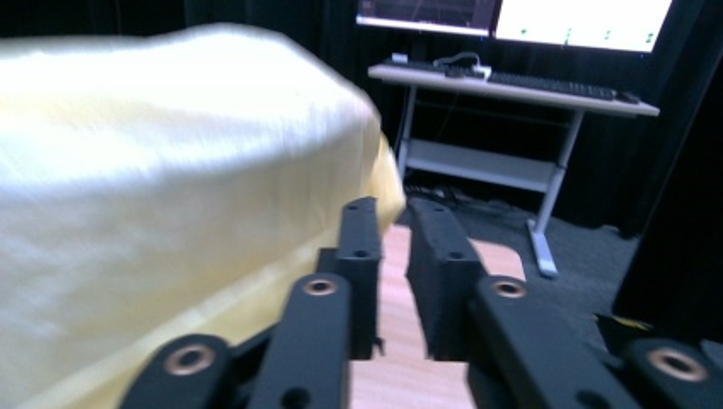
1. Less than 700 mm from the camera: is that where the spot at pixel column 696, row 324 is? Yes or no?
No
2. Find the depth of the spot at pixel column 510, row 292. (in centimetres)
7.2 cm
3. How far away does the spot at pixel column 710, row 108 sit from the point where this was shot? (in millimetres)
930 mm
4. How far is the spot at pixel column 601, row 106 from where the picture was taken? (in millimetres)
1263 mm
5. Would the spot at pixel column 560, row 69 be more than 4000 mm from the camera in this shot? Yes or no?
No
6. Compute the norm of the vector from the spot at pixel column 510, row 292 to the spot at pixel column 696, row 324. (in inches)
56.3 in
